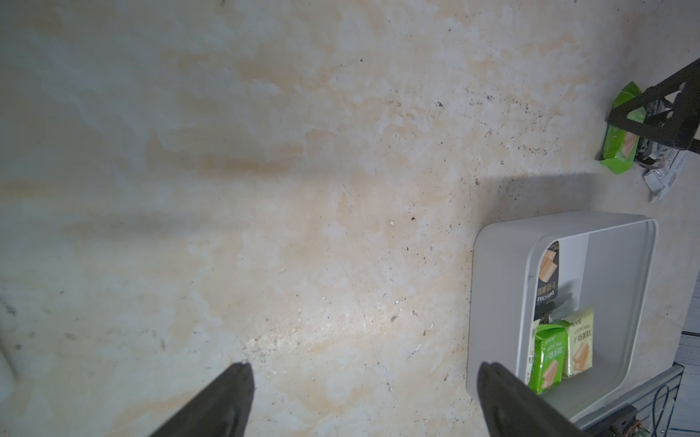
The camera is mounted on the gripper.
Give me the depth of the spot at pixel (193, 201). The camera is 142 mm from the spot at pixel (193, 201).
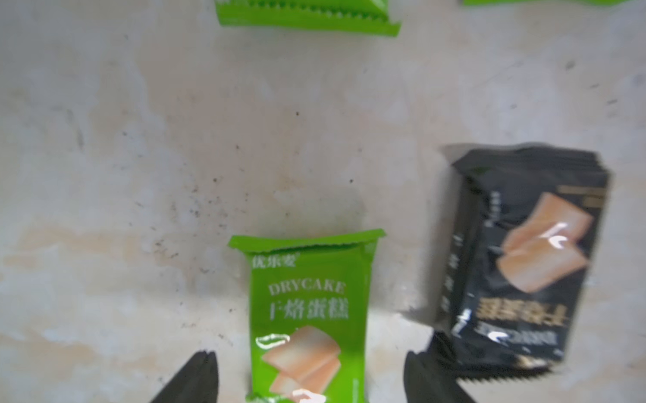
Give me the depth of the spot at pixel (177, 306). The camera is 114 mm from the spot at pixel (177, 306).
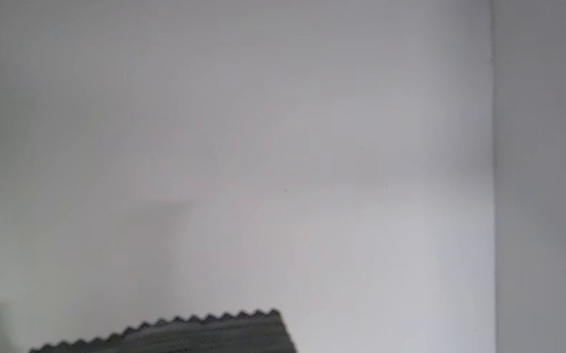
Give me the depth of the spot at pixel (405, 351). The camera is 126 mm from the spot at pixel (405, 351).
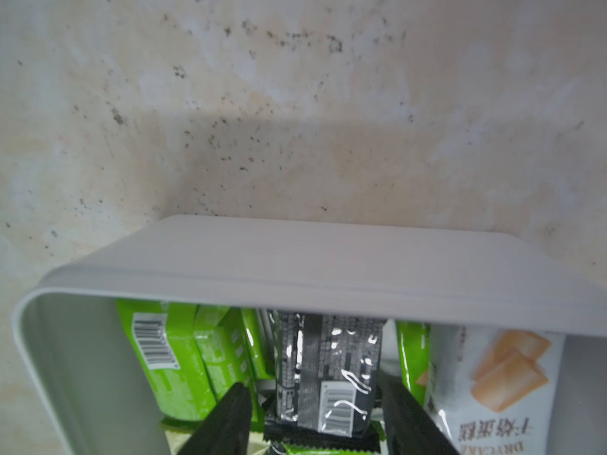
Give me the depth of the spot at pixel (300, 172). The camera is 108 mm from the spot at pixel (300, 172).
